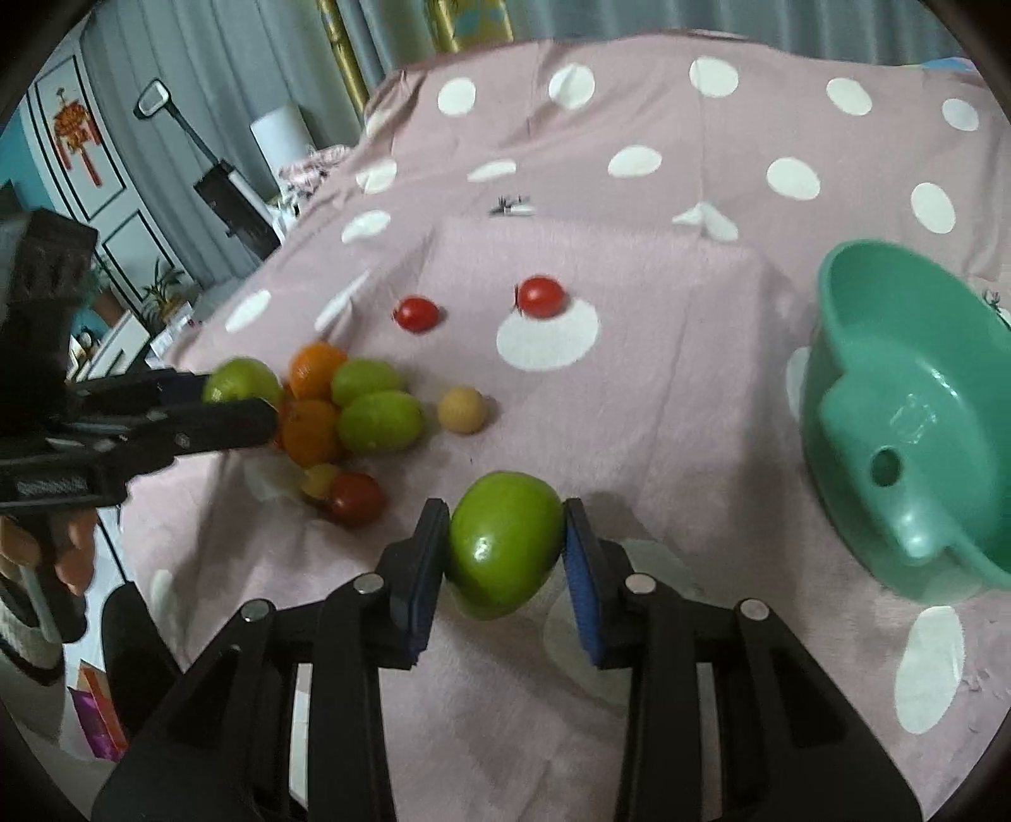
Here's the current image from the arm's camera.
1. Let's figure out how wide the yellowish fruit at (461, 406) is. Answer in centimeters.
Around 2.7 cm.
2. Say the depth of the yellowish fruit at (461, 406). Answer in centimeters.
Around 20.4 cm.
